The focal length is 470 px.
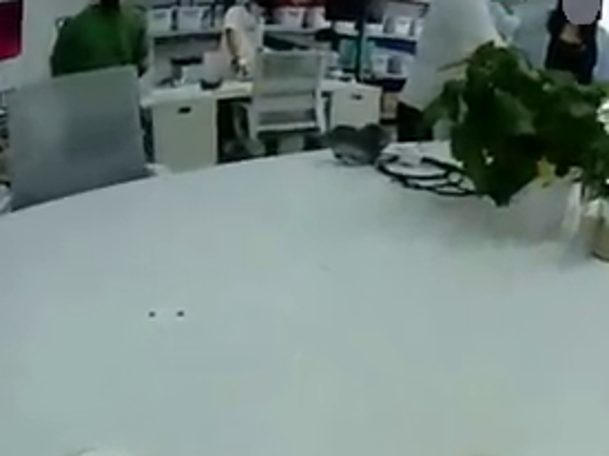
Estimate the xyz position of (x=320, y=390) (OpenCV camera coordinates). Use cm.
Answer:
(1.0, 14.1, 39.4)

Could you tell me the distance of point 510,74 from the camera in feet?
2.15

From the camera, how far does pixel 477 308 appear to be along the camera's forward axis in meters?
0.51

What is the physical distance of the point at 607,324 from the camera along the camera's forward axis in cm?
46.5

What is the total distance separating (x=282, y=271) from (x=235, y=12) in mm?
3501

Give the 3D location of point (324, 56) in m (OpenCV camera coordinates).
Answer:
(0.079, -1.128, 2.953)

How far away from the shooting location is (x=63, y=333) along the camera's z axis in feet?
1.59

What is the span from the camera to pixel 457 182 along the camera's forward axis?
957mm

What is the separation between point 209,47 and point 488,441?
15.462 feet

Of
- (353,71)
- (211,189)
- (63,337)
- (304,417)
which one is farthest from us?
(353,71)

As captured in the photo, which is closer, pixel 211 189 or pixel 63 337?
pixel 63 337

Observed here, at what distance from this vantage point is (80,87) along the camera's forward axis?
4.285 ft

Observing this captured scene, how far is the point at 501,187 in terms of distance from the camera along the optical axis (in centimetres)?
70.3

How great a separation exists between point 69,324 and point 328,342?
0.31 m

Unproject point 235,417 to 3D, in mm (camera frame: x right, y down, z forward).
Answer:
(-63, 153, 367)

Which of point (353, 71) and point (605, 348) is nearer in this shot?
point (605, 348)

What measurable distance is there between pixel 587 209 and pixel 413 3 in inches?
210.10

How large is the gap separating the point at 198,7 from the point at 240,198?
162.76 inches

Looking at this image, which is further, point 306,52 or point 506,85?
point 306,52

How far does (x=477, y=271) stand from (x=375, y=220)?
0.700 feet

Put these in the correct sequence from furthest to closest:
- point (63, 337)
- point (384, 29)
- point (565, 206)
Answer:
point (384, 29) → point (565, 206) → point (63, 337)

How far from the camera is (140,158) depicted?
140.2cm

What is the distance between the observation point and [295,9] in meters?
4.76
